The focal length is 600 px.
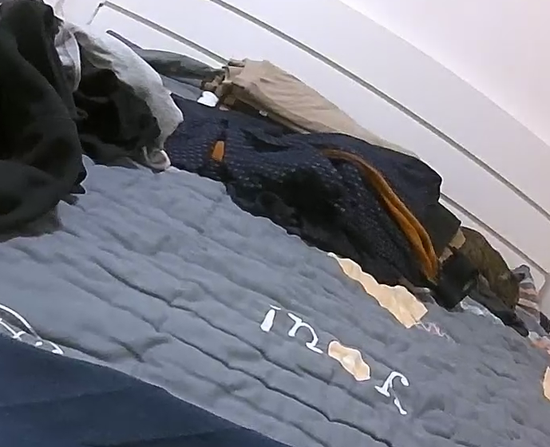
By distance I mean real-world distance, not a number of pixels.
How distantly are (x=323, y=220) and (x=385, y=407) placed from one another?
0.463m

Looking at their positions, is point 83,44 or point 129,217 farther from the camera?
point 83,44

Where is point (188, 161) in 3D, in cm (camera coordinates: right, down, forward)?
(-14.1, -10.5, 98.6)

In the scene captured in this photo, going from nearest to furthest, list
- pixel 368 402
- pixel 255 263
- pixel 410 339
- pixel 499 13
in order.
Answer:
pixel 368 402
pixel 255 263
pixel 410 339
pixel 499 13

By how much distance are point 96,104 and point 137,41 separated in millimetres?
1198

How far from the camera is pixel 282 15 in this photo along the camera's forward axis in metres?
1.828

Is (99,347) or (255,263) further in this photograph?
(255,263)

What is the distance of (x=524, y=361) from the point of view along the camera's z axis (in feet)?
3.894

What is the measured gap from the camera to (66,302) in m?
0.419

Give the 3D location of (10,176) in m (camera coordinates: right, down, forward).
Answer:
(-0.214, -0.044, 0.455)

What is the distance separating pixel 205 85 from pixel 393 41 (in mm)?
644

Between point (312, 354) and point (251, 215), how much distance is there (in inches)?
16.17

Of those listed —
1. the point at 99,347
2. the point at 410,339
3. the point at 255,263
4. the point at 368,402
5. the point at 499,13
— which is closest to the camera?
the point at 99,347

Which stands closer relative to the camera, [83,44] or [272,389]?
[272,389]

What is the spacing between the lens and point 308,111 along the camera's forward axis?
5.047ft

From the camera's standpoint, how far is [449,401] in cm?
70.1

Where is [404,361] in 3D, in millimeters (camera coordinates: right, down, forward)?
(169, 172, 738)

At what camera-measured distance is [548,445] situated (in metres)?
0.780

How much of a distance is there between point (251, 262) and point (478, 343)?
566 millimetres

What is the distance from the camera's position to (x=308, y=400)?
0.505 metres

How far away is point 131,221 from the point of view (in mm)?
626

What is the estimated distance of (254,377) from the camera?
1.601 ft

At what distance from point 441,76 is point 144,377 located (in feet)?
5.562
